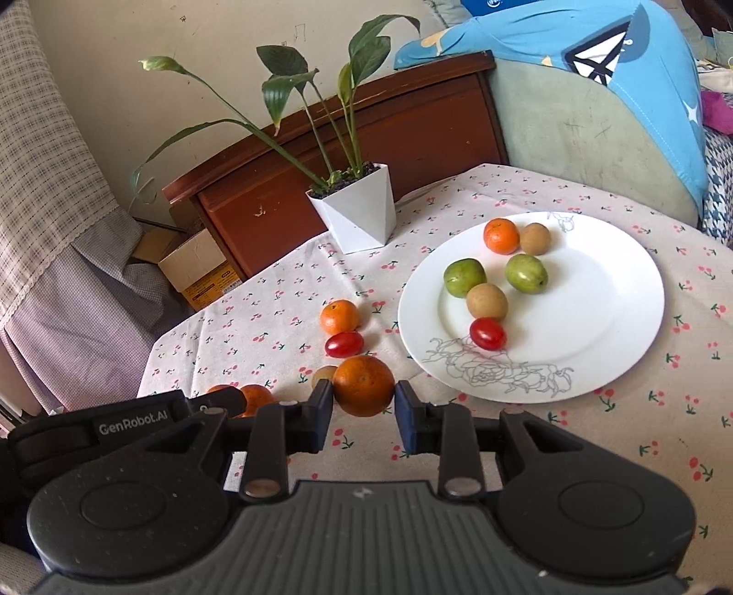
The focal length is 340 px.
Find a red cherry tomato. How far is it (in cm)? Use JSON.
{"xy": [488, 333], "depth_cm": 20.3}
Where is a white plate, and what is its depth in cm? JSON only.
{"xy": [609, 311], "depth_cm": 18.5}
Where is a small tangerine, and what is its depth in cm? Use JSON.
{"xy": [500, 236], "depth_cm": 26.4}
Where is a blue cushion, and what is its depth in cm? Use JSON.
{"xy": [596, 60], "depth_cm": 22.3}
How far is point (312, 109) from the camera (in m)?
0.36
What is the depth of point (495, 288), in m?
0.22
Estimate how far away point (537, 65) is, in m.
0.31
